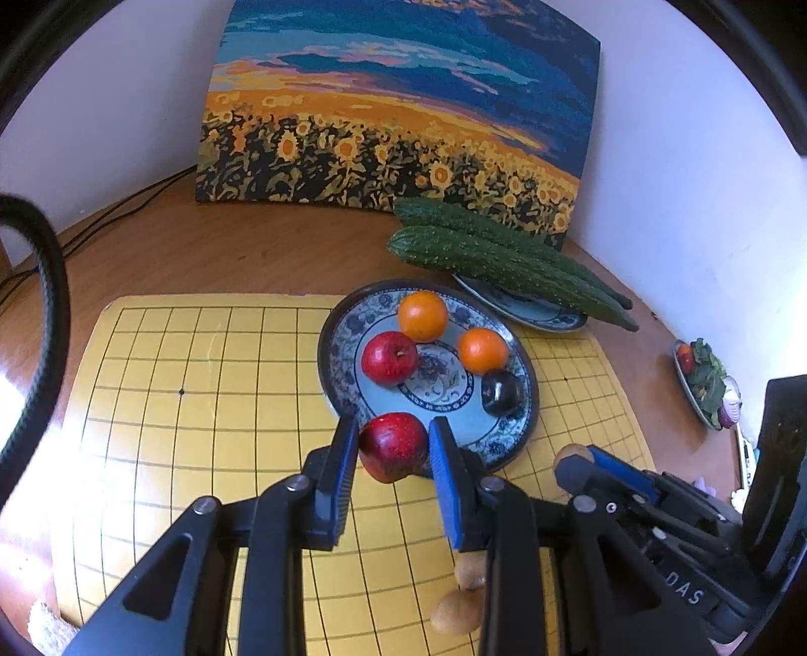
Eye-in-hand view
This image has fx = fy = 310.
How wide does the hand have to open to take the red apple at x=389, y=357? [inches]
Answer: 1.2
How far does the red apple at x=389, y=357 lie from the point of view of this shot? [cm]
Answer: 16.5
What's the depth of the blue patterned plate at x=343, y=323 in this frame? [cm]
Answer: 19.8
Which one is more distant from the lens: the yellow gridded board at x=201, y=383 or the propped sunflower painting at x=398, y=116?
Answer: propped sunflower painting
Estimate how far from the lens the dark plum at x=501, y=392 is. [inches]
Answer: 6.9
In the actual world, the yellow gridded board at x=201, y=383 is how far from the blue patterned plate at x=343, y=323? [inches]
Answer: 3.8
